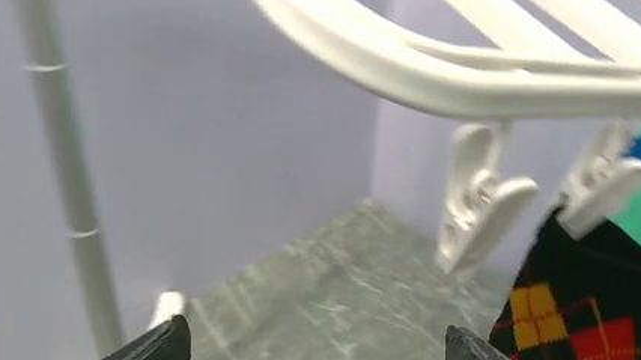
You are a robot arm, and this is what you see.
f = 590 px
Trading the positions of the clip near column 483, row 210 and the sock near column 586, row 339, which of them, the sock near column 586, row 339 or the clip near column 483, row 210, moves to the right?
the clip
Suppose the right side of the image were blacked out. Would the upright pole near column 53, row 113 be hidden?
no
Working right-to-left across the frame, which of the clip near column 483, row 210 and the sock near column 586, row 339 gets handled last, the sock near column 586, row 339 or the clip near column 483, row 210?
the clip
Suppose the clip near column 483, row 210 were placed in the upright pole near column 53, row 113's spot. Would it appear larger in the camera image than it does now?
no
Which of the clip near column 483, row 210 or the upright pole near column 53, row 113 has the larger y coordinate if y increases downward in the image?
the clip
